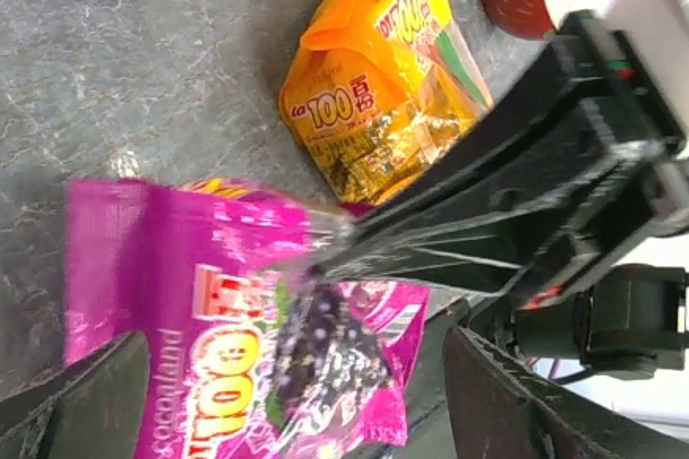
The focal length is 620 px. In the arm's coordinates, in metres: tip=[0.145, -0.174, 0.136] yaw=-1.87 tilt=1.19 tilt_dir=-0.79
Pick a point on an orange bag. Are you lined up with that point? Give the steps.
Orange bag: pixel (383, 87)
Where the gripper would land if it went straight down: (35, 335)
Error right in the image ≈ 0.148 m
Error up in the image ≈ 0.123 m
Image right, in the arm's axes = (cos(yaw), sin(yaw)) = (cos(-1.87), sin(-1.87)) = (-0.295, -0.956)
Image up, in the arm's axes = (-sin(yaw), cos(yaw)) = (0.956, -0.295)
Move = error right × image right + error up × image up = 0.148 × (-0.295, -0.956) + 0.123 × (0.956, -0.295) = (0.074, -0.178) m
New position = tip + move = (0.145, -0.174) + (0.074, -0.178) = (0.219, -0.352) m
Length of the move = √(0.074² + (-0.178)²) = 0.193 m
Lined up (within 0.02 m)? 0.193 ≥ 0.02, so no
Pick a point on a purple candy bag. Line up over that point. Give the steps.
Purple candy bag: pixel (167, 264)
Where the gripper would land if it went straight down: (35, 335)
Error right in the image ≈ 0.006 m
Error up in the image ≈ 0.024 m
Image right, in the arm's axes = (cos(yaw), sin(yaw)) = (cos(-1.87), sin(-1.87)) = (-0.295, -0.956)
Image up, in the arm's axes = (-sin(yaw), cos(yaw)) = (0.956, -0.295)
Move = error right × image right + error up × image up = 0.006 × (-0.295, -0.956) + 0.024 × (0.956, -0.295) = (0.021, -0.013) m
New position = tip + move = (0.145, -0.174) + (0.021, -0.013) = (0.166, -0.187) m
Length of the move = √(0.021² + (-0.013)²) = 0.025 m
Lined up already (within 0.02 m)? 0.025 ≥ 0.02, so no
